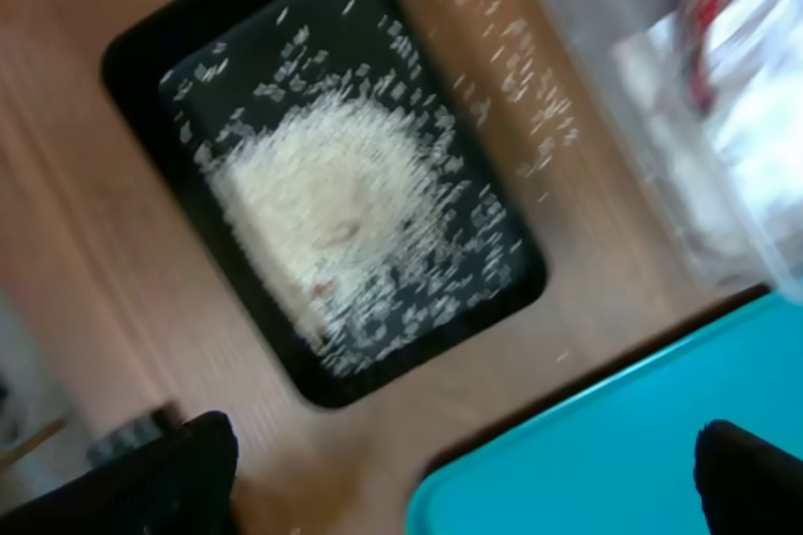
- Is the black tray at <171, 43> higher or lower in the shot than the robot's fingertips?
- In the shot, the black tray at <171, 43> appears higher than the robot's fingertips.
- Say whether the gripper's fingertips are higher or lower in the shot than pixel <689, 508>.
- In the shot, the gripper's fingertips appear higher than pixel <689, 508>.
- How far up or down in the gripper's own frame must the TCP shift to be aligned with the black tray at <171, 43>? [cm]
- Go 6.7 centimeters up.
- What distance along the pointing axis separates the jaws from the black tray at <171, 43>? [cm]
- About 28.0 centimeters.
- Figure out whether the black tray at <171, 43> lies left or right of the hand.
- Left, I think.
